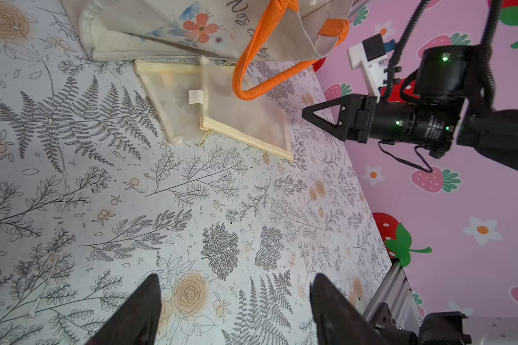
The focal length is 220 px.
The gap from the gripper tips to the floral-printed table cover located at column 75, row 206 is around 18.1 cm.
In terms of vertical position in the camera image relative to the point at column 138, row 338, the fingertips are further up.
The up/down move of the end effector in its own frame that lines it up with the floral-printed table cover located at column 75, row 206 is 3.8 cm down.
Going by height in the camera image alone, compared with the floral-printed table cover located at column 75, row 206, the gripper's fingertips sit lower.
